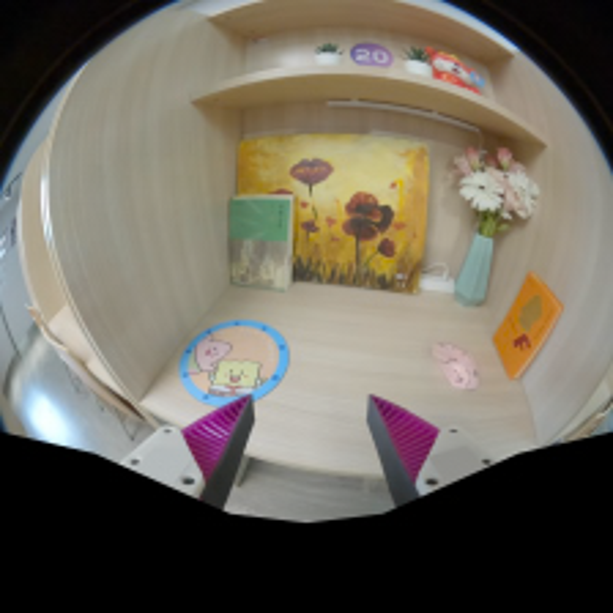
Question: Say the depth of the spot at (173, 138). (Unit: centimeters)
Answer: 31 cm

Question: depth from camera for the spot at (285, 275)
(Unit: centimeters)
Answer: 60 cm

Question: Which of these two is further from the camera: the spot at (195, 474), the spot at (146, 403)?
Answer: the spot at (146, 403)

Question: farther from camera: the spot at (275, 296) or the spot at (463, 381)?
Answer: the spot at (275, 296)

Question: Estimate depth: the spot at (444, 294). (Unit: centimeters)
Answer: 59 cm

Question: Can you estimate how far the spot at (463, 381) is from the spot at (173, 138)? (Unit: centimeters)
Answer: 69 cm

Question: how far away is the spot at (146, 403) from the spot at (285, 275)
(Unit: centimeters)
Answer: 44 cm

Question: How far do you reckon the spot at (275, 296) is from the spot at (195, 474)? (Unit: centimeters)
Answer: 54 cm

